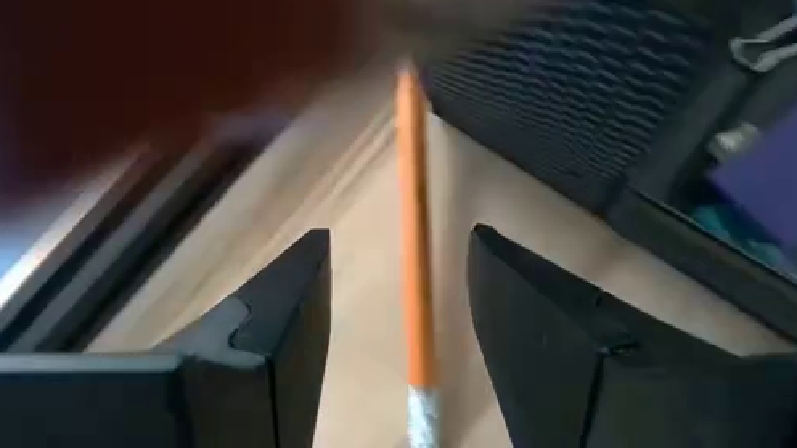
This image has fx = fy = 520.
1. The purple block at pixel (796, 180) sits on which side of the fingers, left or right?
right
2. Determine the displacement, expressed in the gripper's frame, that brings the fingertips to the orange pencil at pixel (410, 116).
0.3 centimeters to the right, 2.0 centimeters up, 3.7 centimeters forward
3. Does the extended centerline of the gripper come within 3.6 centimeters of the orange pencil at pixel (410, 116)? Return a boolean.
True
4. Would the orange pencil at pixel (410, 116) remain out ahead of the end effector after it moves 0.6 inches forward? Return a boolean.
True
